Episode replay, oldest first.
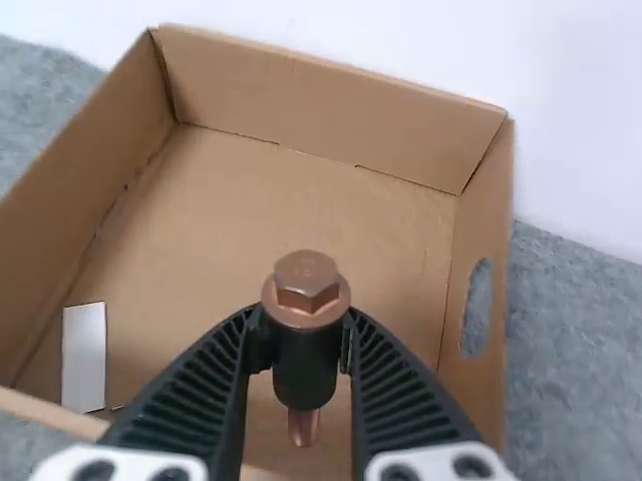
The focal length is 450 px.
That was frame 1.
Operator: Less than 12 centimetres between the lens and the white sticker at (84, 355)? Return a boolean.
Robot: false
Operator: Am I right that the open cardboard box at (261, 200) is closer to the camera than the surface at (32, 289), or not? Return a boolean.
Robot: false
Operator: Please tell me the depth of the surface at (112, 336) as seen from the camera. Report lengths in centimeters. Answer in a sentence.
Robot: The distance from the camera to the surface at (112, 336) is 22.0 centimetres.
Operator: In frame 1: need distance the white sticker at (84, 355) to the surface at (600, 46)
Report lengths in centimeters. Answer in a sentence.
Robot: The white sticker at (84, 355) and the surface at (600, 46) are 27.7 centimetres apart.
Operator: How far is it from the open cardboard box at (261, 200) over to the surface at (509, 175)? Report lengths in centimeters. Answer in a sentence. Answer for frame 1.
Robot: As the crow flies, the open cardboard box at (261, 200) to the surface at (509, 175) is 13.9 centimetres.
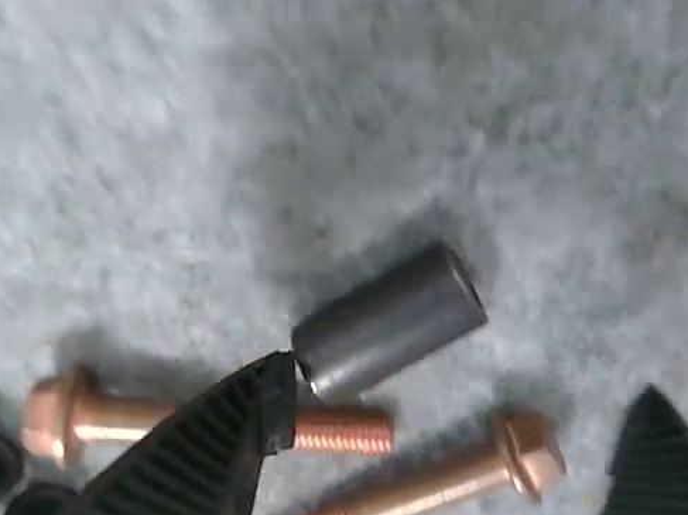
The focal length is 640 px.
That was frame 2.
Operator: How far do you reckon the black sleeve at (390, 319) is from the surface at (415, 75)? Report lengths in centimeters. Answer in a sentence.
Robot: The distance from the black sleeve at (390, 319) to the surface at (415, 75) is 4.5 centimetres.
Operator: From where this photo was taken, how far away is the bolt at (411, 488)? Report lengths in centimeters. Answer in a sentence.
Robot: From where the picture was taken, the bolt at (411, 488) is about 14.2 centimetres away.
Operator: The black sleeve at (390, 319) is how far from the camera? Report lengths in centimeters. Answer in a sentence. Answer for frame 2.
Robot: The black sleeve at (390, 319) sits 12.2 centimetres from the camera.
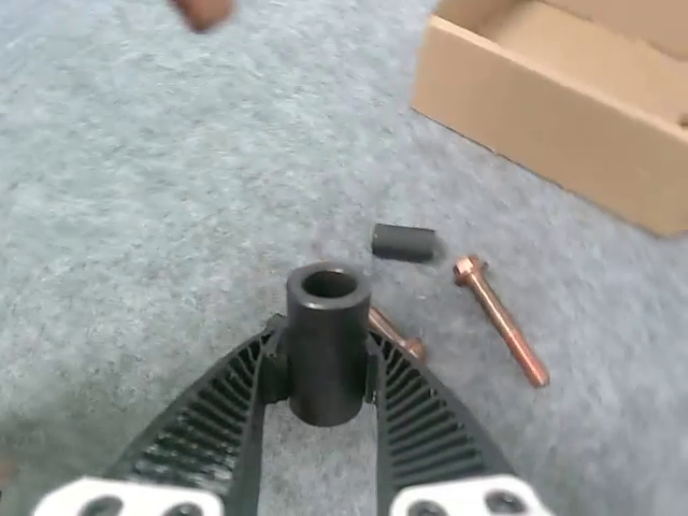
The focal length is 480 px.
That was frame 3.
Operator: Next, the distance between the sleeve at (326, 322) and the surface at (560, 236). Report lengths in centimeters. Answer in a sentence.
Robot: Measured in 3D, the distance from the sleeve at (326, 322) to the surface at (560, 236) is 23.4 centimetres.
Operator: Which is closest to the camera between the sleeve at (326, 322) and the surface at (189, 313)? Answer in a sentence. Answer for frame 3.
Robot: Between the sleeve at (326, 322) and the surface at (189, 313), the one closer to the camera is the sleeve at (326, 322).
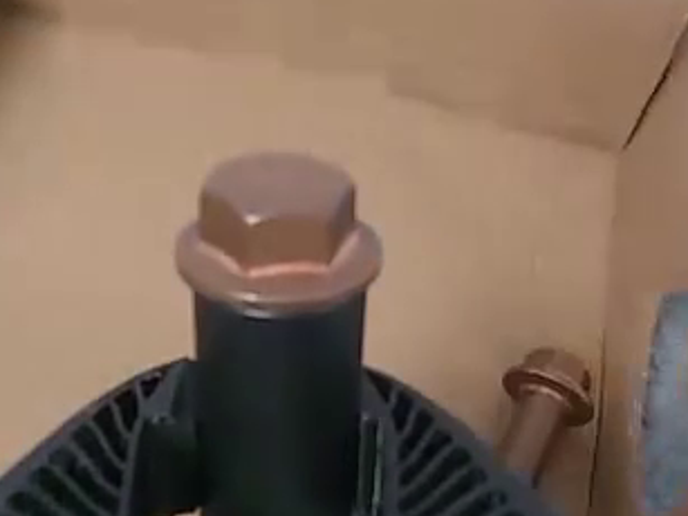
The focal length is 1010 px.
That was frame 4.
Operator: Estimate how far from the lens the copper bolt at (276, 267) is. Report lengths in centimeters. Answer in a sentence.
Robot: The copper bolt at (276, 267) appears at a camera distance of 10.5 centimetres.
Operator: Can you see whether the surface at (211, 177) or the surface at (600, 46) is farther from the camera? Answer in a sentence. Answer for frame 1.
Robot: Measured from the camera, the farther of the surface at (211, 177) and the surface at (600, 46) is the surface at (211, 177).
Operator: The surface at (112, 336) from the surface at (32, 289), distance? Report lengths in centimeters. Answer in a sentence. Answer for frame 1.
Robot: As the crow flies, the surface at (112, 336) to the surface at (32, 289) is 4.2 centimetres.
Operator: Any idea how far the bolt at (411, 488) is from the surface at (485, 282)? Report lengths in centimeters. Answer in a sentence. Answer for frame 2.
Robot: The distance of the bolt at (411, 488) from the surface at (485, 282) is about 5.0 centimetres.
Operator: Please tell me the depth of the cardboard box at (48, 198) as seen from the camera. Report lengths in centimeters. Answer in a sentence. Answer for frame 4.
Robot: The camera sees the cardboard box at (48, 198) at a depth of 26.7 centimetres.
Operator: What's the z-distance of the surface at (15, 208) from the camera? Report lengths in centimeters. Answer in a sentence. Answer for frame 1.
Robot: The estimated depth of the surface at (15, 208) from the camera is 18.0 centimetres.
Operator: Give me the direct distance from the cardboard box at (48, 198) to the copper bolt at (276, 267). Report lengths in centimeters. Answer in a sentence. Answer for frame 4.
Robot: The segment joining the cardboard box at (48, 198) and the copper bolt at (276, 267) has a length of 17.7 centimetres.
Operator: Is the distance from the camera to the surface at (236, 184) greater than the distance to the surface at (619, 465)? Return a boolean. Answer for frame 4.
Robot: false
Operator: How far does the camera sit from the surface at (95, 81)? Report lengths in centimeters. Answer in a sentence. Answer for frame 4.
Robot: From the lens, the surface at (95, 81) is about 28.9 centimetres away.
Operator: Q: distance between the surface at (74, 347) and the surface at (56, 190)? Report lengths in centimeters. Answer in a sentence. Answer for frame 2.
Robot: Going straight from the surface at (74, 347) to the surface at (56, 190) covers 3.5 centimetres.
